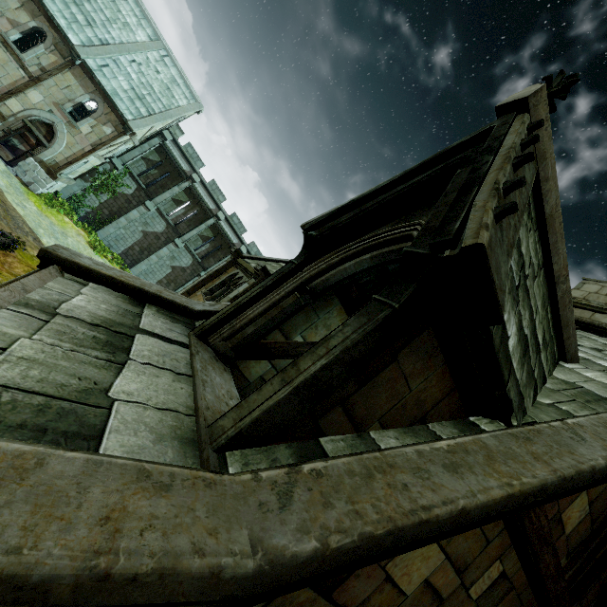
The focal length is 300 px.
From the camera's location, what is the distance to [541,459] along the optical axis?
257cm

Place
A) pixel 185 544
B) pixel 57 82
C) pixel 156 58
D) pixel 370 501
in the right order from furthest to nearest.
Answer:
pixel 156 58
pixel 57 82
pixel 370 501
pixel 185 544

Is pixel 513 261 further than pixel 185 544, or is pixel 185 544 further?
pixel 513 261

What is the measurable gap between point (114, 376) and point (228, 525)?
1703 mm

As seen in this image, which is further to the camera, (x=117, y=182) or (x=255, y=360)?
(x=117, y=182)

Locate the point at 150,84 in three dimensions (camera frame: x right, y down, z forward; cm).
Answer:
(-1098, -1567, 2175)

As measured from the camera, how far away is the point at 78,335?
2914 mm

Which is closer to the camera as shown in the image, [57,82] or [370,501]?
[370,501]

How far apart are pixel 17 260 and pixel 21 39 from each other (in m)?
19.0

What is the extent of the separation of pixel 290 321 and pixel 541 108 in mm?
4422

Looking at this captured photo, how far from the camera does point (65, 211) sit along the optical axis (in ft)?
69.9

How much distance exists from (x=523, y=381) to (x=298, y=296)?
3.00 meters

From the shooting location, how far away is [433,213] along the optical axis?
3.09 metres

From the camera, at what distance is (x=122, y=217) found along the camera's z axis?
24969 mm

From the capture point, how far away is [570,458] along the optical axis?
2.65m

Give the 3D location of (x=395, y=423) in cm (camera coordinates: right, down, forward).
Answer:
(92, 120, 303)

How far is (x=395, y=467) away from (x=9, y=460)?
2179 millimetres

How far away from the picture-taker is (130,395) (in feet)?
8.03

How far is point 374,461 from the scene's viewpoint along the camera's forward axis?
87.3 inches

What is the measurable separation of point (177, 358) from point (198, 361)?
0.78ft

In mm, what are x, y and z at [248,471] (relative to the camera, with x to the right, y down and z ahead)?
(-355, 1076, 1939)

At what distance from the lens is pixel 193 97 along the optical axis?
24500 millimetres

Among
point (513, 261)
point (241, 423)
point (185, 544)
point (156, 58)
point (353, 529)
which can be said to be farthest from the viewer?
point (156, 58)
